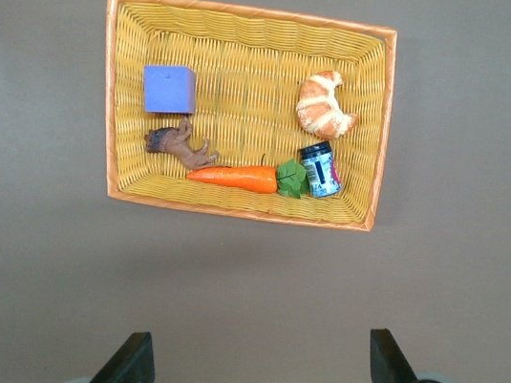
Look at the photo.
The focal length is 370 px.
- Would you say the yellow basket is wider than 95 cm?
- No
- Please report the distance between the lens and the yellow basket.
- The camera is 52.6 cm from the yellow basket.
